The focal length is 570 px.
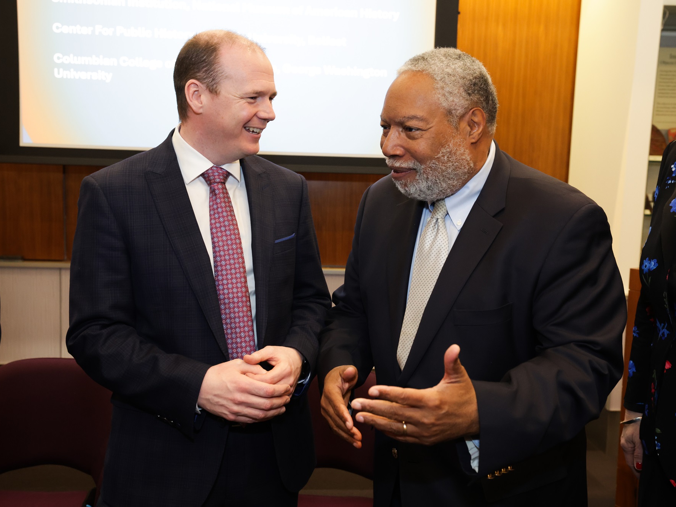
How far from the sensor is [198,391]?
58.1 inches

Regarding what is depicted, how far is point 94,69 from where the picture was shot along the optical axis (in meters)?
4.03

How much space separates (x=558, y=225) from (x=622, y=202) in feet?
8.76

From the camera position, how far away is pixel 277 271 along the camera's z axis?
173 cm

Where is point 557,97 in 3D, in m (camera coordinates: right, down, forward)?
(1.73, -1.23, 4.44)

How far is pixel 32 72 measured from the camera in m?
4.03

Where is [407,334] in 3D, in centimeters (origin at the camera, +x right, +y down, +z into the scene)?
(19, 22, 153)

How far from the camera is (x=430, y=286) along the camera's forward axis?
1513 millimetres

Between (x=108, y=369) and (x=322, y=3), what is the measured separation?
3.34 meters

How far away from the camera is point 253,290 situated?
1.72 metres

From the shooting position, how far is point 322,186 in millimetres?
4422

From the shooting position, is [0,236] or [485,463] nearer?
[485,463]

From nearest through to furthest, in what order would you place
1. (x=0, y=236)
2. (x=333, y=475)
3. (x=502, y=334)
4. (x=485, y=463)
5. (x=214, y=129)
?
(x=485, y=463), (x=502, y=334), (x=214, y=129), (x=333, y=475), (x=0, y=236)

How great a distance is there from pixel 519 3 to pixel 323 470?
12.1 feet

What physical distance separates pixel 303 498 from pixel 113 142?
298 cm

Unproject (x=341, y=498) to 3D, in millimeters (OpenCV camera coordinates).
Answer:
(12, 961, 2227)

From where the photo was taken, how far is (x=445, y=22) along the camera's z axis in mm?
4128

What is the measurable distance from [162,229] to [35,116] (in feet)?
10.2

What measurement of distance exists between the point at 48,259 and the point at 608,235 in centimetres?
408

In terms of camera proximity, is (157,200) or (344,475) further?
(344,475)

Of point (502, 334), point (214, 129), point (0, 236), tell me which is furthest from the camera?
point (0, 236)

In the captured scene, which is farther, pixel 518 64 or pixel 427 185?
pixel 518 64

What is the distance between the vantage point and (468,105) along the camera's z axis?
1535 mm
